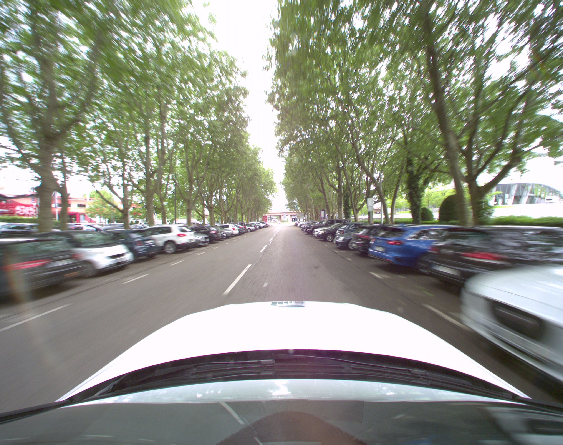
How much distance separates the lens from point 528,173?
17.8 m

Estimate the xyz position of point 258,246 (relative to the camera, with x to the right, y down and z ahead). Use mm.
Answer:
(-1788, 1595, 13774)

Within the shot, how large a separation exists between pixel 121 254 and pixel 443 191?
249 ft

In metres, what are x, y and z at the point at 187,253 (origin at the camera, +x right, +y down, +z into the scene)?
(-5.57, 1.78, 11.95)

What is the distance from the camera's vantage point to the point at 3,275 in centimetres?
442

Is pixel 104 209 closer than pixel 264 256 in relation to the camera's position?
No

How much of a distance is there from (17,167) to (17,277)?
75.2 feet

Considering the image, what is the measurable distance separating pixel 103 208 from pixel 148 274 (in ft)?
180

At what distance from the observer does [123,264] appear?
7.64m

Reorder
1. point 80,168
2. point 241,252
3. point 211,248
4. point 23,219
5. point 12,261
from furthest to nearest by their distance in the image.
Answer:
1. point 23,219
2. point 80,168
3. point 211,248
4. point 241,252
5. point 12,261

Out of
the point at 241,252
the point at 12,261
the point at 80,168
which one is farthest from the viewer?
the point at 80,168

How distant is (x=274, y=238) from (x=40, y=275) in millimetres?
15135

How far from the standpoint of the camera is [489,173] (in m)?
22.5

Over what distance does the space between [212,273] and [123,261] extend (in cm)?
372

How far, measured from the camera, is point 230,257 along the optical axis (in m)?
9.68

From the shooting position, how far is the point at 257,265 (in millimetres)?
7585

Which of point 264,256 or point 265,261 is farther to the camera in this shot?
point 264,256

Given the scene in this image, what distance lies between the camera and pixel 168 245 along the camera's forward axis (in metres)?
11.7

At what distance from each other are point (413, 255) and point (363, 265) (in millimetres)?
1655

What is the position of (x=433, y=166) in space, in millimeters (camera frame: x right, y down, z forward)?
(12853, -4699, 18288)

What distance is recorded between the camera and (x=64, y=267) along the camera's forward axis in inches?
208

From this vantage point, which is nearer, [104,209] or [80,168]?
[80,168]

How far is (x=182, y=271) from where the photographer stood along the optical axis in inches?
277
